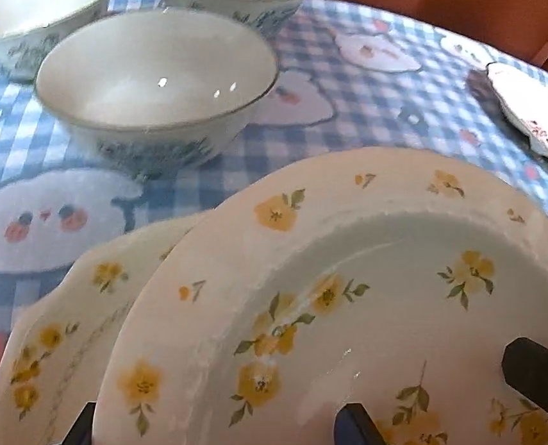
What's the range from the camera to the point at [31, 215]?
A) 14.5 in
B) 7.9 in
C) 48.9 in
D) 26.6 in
B)
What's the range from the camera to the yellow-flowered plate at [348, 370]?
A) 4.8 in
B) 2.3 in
A)
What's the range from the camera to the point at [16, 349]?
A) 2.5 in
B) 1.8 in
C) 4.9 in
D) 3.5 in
C)
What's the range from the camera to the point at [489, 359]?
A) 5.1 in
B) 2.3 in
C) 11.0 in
A)
